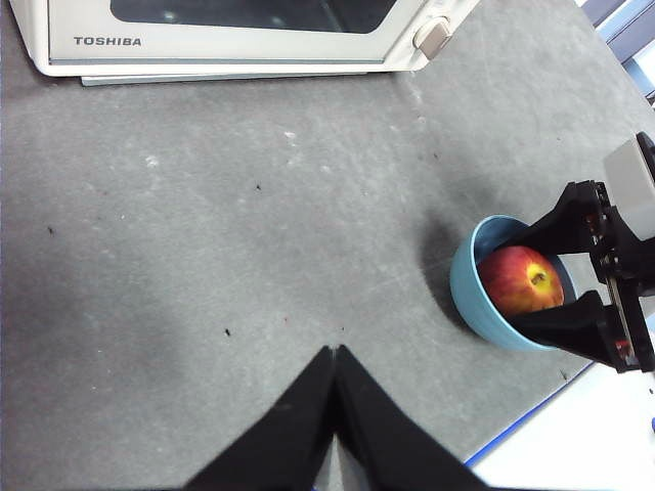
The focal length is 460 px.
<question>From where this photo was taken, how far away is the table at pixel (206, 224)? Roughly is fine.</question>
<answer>Looks like 34 cm.</answer>
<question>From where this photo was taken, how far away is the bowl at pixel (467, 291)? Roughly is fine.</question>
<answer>Looks like 37 cm.</answer>
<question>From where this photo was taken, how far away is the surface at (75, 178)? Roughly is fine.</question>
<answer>Looks like 31 cm.</answer>
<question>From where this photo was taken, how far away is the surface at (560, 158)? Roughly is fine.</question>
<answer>Looks like 63 cm.</answer>
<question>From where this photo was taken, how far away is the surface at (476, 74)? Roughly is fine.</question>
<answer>Looks like 62 cm.</answer>
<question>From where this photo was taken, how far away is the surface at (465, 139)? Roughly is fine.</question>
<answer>Looks like 54 cm.</answer>
